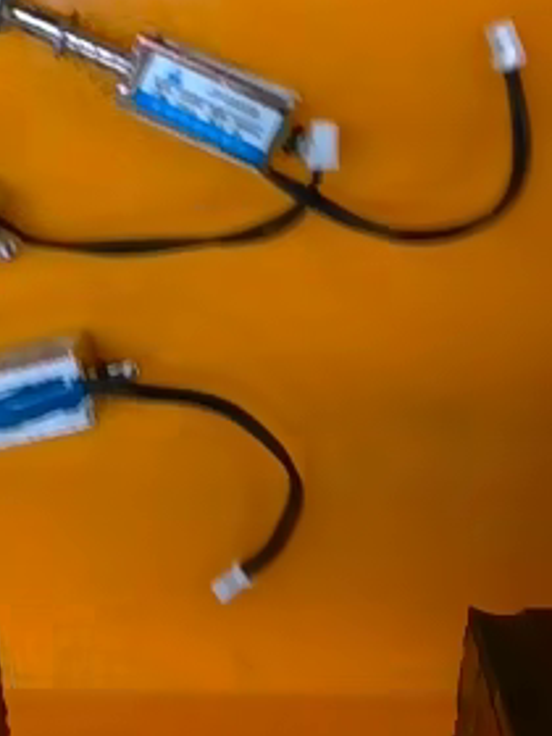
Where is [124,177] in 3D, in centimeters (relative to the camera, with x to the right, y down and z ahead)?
(-2.9, -3.7, 19.6)

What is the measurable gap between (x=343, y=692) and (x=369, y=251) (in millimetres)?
101

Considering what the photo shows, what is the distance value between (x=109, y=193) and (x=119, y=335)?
0.096ft

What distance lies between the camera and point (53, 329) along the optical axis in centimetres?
20.8

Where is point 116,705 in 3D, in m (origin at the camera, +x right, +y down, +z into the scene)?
(-0.035, 0.072, 0.242)

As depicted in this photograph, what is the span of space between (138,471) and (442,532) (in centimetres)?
6.5

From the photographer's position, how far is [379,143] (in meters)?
0.20

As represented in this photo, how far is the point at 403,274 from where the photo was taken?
0.677ft

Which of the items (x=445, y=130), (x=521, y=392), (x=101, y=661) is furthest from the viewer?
(x=101, y=661)

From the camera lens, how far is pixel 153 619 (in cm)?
23.6

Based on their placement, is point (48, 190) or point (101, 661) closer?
point (48, 190)

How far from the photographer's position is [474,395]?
8.55 inches

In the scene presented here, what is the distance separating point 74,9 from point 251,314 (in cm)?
6.9

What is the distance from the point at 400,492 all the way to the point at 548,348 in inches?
1.69

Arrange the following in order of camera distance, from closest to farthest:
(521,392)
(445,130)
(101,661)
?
(445,130) < (521,392) < (101,661)

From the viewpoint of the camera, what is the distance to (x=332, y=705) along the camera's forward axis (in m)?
0.24

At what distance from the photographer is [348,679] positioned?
243 mm

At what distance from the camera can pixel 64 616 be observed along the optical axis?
235 mm

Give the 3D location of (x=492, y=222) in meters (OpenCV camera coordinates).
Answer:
(0.042, -0.029, 0.201)

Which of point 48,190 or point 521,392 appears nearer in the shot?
point 48,190

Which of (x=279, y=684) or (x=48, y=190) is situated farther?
(x=279, y=684)

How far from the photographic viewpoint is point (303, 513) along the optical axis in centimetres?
22.7

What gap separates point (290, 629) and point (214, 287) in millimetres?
79
